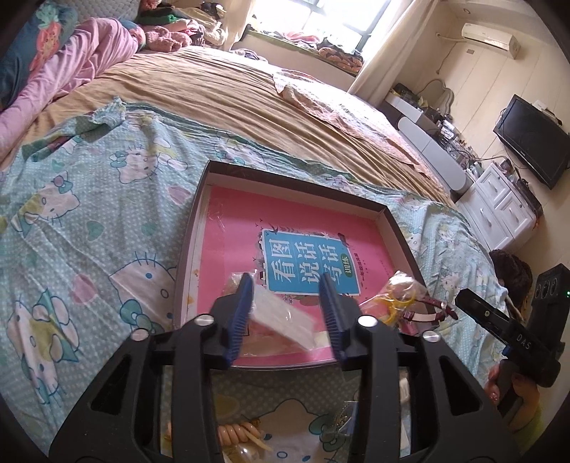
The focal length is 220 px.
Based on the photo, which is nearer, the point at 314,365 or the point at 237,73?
the point at 314,365

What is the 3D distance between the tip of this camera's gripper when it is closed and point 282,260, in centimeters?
10.8

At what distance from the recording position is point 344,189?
0.393 m

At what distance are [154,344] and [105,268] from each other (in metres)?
0.150

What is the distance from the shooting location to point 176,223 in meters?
0.216

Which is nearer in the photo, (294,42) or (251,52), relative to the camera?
(251,52)

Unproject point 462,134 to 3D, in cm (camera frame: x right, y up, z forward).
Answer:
(177.2, 92.8, 149.5)

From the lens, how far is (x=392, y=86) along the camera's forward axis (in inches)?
84.57

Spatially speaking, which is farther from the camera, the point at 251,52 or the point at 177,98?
the point at 251,52

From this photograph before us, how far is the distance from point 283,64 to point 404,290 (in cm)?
273.1

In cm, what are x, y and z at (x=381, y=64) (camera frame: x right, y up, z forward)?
(116.3, 195.0, 190.9)

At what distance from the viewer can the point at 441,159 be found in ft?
4.717

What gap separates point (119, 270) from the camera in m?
0.158

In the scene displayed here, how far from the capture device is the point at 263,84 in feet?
2.479

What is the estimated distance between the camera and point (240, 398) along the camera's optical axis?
0.133 m

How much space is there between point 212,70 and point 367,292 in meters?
0.921

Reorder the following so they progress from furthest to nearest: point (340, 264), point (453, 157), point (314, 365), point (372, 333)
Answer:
point (453, 157) > point (340, 264) > point (314, 365) > point (372, 333)

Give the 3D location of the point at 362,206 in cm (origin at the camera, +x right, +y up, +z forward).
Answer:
(12.8, 3.5, 34.7)

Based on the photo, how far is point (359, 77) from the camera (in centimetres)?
207.4

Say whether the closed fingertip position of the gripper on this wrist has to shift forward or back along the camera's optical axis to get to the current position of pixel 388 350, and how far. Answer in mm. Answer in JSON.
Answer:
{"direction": "back", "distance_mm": 72}

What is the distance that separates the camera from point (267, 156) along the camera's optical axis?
37.9 centimetres

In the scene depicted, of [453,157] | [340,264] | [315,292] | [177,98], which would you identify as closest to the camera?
[315,292]

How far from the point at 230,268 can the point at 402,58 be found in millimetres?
2997

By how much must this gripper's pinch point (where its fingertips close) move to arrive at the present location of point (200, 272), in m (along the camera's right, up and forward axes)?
(-0.080, -0.008, 0.066)

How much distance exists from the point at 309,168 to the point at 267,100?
35.9 cm

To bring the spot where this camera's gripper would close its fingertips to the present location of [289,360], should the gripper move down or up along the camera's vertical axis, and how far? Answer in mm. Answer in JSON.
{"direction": "down", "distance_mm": 79}

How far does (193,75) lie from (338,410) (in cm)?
91.1
